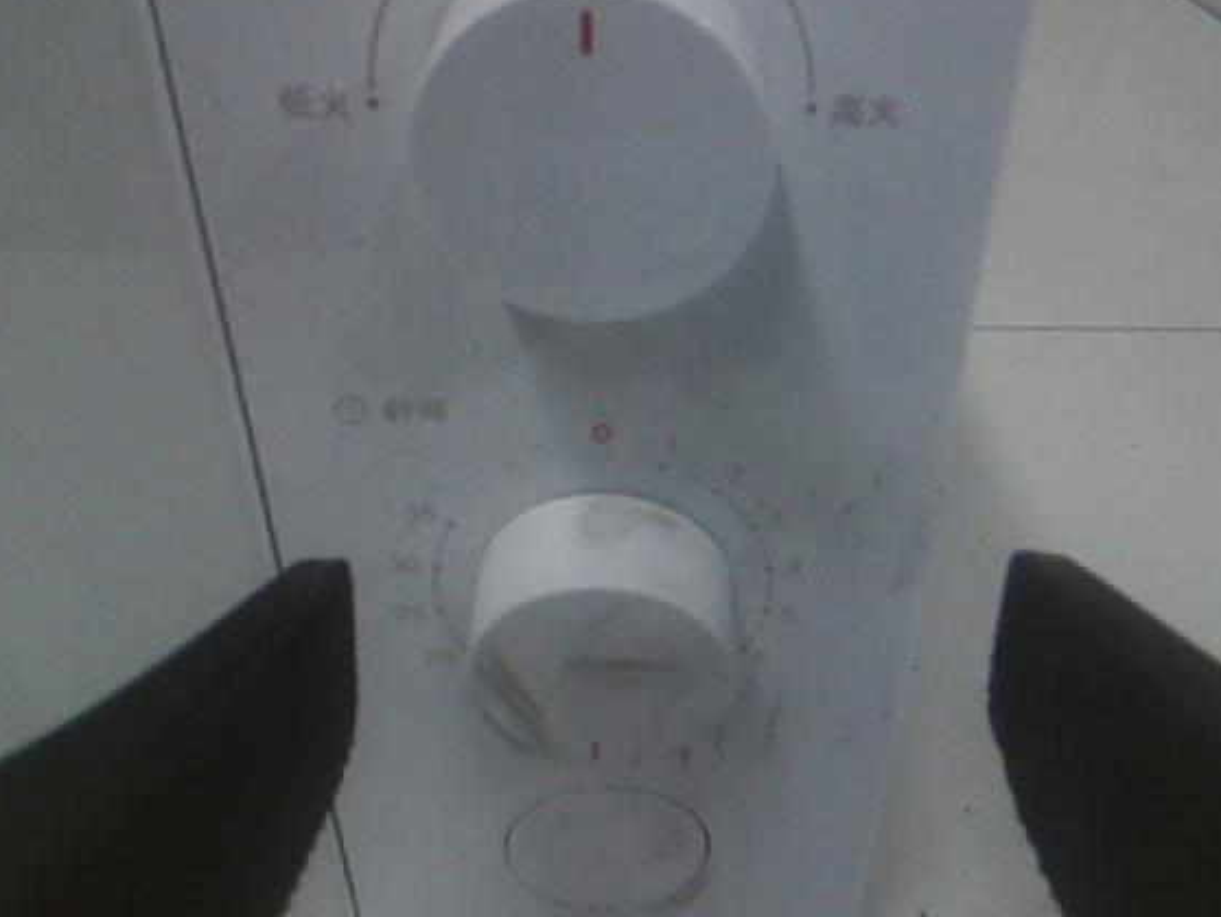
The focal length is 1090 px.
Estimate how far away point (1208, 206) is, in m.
0.551
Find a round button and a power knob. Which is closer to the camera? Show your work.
Round button: at (613, 854), depth ≈ 19.5 cm
Power knob: at (591, 130), depth ≈ 10.7 cm
Comparison: 10.7 < 19.5
Closer to the camera: power knob
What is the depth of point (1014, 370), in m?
0.421
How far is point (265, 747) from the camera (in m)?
0.095
